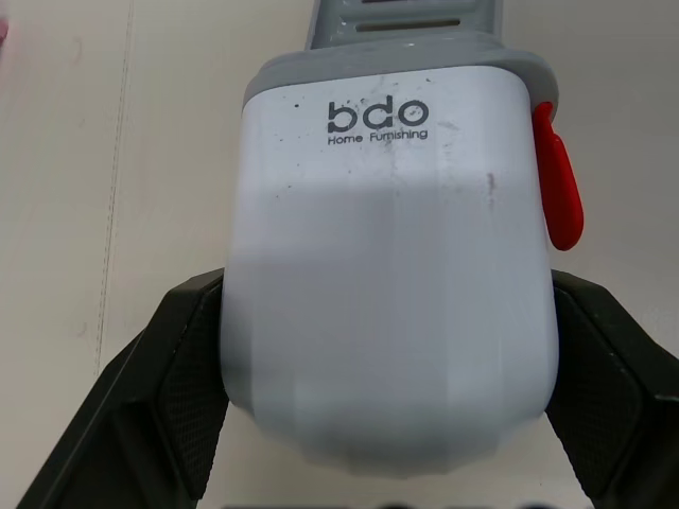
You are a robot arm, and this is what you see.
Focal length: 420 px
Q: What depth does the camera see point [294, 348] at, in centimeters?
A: 7.0cm
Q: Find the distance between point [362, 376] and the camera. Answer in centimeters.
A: 6.7cm
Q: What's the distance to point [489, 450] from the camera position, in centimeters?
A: 6.7cm
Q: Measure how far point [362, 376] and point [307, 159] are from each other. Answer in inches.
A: 1.6in
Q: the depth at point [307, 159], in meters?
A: 0.080m
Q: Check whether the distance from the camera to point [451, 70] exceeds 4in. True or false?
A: false
